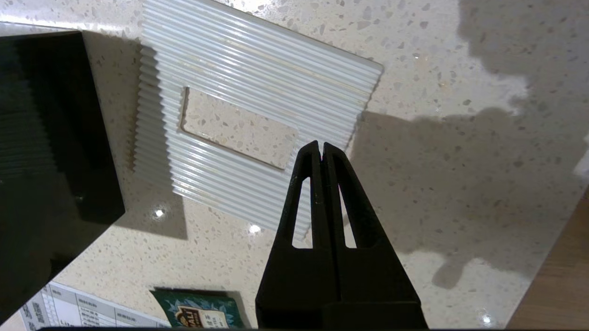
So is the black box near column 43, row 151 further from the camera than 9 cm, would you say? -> yes
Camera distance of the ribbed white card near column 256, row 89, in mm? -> The ribbed white card near column 256, row 89 sits about 173 mm away.
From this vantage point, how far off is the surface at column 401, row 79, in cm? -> Roughly 15.6 cm from the viewpoint.
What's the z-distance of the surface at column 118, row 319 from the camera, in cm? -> It's roughly 30.6 cm from the lens.
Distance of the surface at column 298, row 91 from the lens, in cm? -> Approximately 16.8 cm.
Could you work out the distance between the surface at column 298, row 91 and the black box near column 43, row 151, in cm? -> I get 14.2 cm.
